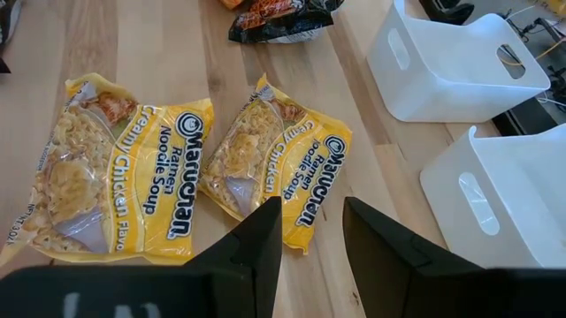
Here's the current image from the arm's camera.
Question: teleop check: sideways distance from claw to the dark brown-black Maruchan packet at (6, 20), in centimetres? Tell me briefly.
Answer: Around 26.4 centimeters left.

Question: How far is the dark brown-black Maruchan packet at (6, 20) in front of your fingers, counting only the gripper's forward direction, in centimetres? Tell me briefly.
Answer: Something like 18.8 centimeters.

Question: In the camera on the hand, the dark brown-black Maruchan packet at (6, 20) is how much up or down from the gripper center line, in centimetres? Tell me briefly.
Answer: 8.2 centimeters up relative to the gripper axis.

